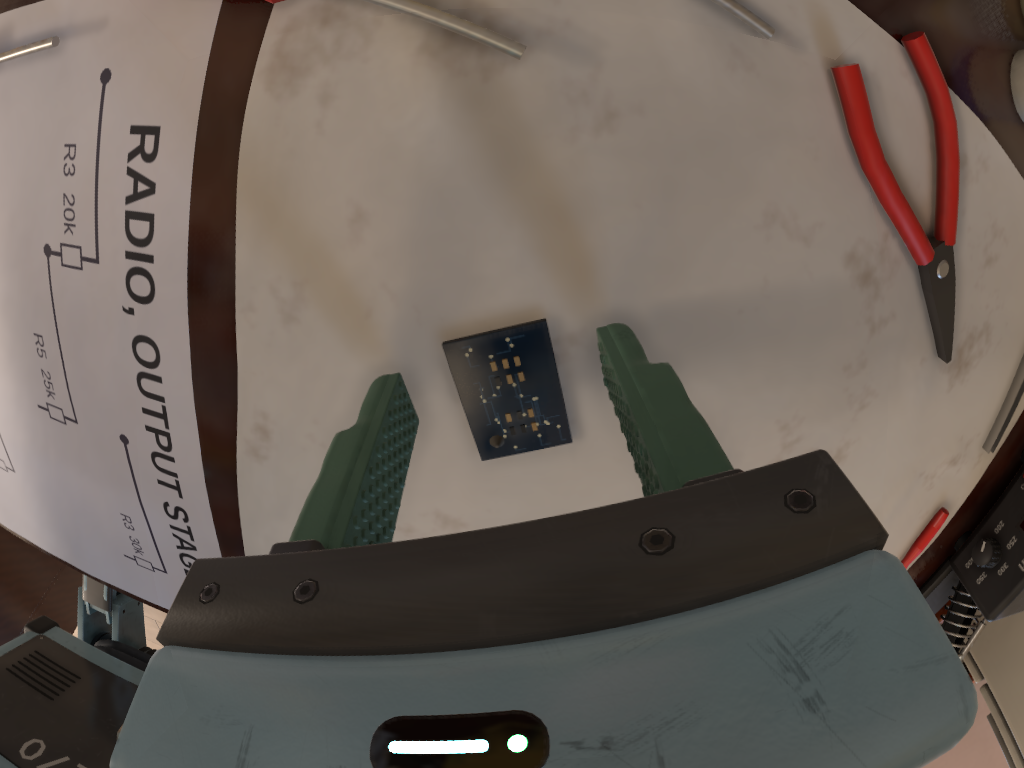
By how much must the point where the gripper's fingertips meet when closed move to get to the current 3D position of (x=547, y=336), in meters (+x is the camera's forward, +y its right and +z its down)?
(0.001, 0.014, -0.013)

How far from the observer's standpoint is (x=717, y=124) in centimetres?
12.2

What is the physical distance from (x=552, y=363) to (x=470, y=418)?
36 millimetres

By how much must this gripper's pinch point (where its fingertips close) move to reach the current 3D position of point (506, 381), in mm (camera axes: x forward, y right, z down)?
(9, 1, 2)

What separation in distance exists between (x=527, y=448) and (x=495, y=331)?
1.89 inches

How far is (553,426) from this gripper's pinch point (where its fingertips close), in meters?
0.031

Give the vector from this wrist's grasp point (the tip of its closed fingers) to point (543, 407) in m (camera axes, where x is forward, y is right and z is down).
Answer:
(0.015, 0.014, 0.011)

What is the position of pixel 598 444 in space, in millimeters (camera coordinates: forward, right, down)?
(180, 33, 23)

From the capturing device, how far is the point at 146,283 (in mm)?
141

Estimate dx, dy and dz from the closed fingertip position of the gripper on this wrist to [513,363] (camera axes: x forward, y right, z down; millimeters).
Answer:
(6, 3, -4)

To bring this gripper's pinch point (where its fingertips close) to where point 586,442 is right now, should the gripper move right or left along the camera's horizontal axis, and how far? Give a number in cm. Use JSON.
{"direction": "right", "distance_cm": 3.1}

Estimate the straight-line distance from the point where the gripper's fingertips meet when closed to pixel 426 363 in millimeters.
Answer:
28

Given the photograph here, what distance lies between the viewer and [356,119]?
4.74 inches

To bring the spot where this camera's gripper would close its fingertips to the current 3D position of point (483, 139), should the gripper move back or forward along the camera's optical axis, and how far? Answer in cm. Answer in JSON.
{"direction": "back", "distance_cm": 2.8}

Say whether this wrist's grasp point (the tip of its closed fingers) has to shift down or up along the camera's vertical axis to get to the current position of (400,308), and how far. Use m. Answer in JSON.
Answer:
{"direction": "up", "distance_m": 0.022}

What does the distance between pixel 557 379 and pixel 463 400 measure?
0.033m

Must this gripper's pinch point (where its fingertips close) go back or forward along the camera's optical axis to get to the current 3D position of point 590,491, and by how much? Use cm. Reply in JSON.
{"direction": "forward", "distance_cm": 3.9}

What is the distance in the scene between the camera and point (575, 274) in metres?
0.147

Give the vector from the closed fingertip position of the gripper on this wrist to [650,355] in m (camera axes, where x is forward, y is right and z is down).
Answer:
(0.008, 0.051, -0.007)

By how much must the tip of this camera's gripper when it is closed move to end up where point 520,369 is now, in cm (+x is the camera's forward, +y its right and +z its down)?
(0.7, 0.6, -0.2)
